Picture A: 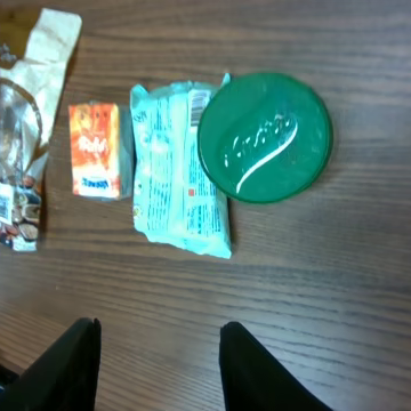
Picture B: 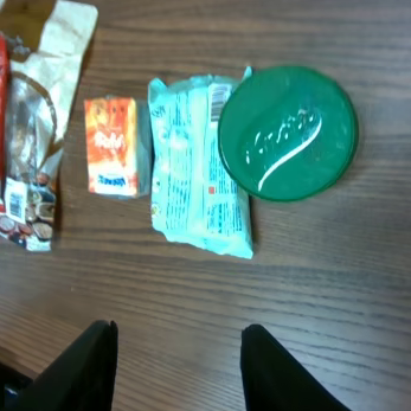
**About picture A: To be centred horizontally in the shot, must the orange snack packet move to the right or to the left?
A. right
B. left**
A

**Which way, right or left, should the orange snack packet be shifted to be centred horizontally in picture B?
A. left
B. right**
B

